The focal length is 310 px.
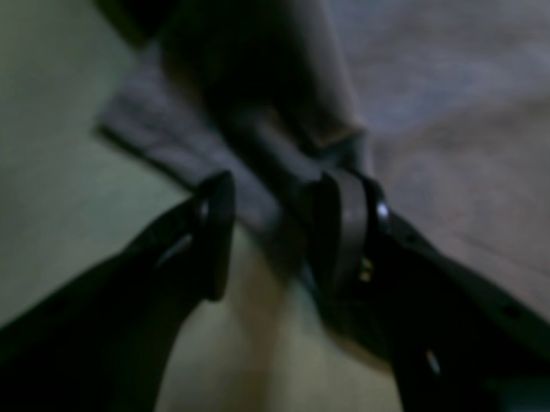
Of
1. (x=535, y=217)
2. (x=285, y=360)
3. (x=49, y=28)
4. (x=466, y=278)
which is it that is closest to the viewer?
(x=466, y=278)

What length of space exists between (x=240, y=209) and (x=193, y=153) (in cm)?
2.8

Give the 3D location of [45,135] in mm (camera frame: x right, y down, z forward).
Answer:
(-75, -23, 103)

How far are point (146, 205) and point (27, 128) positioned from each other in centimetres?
4.3

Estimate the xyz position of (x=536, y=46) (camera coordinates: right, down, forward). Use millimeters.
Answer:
(141, -86, 163)

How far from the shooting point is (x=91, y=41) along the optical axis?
10.2 cm

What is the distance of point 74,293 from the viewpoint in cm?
6.2

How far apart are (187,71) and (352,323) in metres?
0.13

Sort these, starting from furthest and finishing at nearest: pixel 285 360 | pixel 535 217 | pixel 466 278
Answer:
pixel 535 217
pixel 285 360
pixel 466 278

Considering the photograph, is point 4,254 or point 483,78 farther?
point 483,78

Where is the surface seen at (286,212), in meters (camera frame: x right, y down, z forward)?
(0.005, 0.003, 0.125)

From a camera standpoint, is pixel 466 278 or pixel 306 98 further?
pixel 306 98

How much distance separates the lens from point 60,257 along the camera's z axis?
0.11m

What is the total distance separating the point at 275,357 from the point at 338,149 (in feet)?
0.31

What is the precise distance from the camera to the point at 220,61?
0.378 ft

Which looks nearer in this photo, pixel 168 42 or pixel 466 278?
pixel 466 278

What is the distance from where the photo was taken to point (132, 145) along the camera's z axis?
0.363ft

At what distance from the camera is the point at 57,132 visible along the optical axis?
0.10 metres

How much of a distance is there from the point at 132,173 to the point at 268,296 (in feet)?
0.24

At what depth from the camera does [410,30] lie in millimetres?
139

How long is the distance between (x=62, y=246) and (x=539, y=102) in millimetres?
238

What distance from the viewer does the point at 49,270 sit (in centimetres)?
10.8

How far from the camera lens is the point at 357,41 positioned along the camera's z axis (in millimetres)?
133
